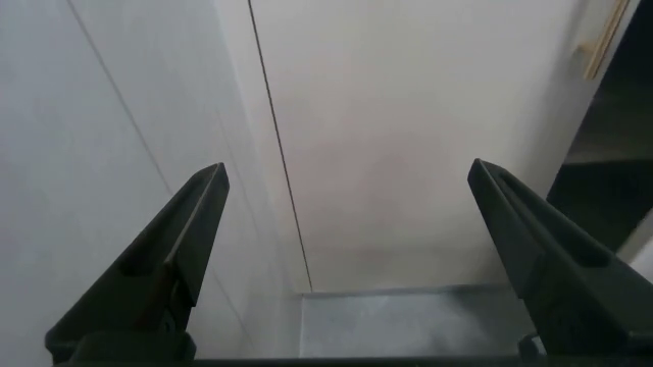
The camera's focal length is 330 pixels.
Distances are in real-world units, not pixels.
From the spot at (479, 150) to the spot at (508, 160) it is 6.1 cm.
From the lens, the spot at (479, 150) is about 55.9 cm away.
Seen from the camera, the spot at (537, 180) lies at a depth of 60.3 cm.
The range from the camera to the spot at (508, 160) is 57.2 cm.
